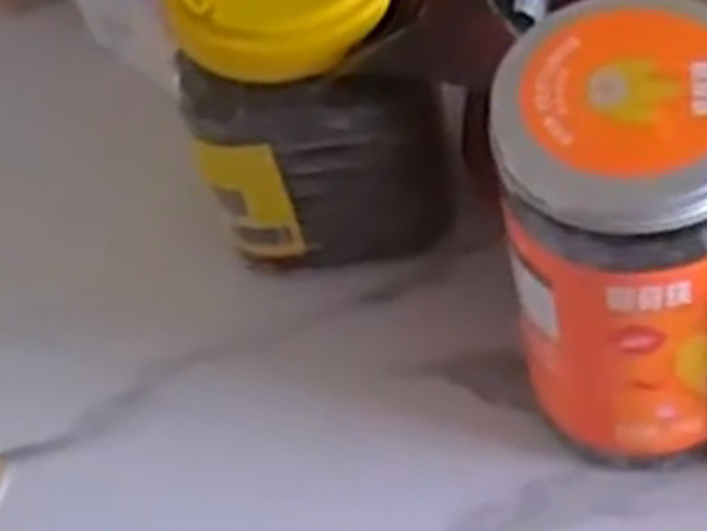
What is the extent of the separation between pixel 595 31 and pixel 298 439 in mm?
231

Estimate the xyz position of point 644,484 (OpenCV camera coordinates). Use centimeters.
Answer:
(11.7, 8.9, 58.2)

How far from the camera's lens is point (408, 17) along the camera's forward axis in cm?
56.6

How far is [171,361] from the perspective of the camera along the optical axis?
2.169 feet

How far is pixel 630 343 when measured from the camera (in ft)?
1.645

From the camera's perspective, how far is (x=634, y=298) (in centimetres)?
48.5

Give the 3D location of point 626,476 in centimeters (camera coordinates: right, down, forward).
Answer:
(10.9, 8.5, 58.2)

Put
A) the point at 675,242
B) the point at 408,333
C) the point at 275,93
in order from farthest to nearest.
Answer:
the point at 408,333 → the point at 275,93 → the point at 675,242

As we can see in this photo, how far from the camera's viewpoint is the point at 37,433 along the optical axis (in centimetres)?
65.4

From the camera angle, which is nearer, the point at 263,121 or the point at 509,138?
the point at 509,138

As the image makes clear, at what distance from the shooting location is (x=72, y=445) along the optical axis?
634 millimetres

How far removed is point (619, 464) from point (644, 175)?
166 millimetres

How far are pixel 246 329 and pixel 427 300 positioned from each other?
82 millimetres

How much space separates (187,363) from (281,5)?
174 millimetres

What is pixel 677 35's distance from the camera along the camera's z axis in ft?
1.578

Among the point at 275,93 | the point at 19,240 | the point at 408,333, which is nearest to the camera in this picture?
the point at 275,93

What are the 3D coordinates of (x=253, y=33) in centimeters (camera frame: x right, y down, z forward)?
(-3.8, -9.0, 57.3)

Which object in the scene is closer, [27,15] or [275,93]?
[275,93]

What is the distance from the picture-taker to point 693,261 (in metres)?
0.475

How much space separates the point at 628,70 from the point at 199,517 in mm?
268

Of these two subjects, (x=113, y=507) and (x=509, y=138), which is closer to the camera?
(x=509, y=138)

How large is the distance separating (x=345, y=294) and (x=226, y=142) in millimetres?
100

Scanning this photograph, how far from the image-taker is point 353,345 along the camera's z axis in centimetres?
64.8
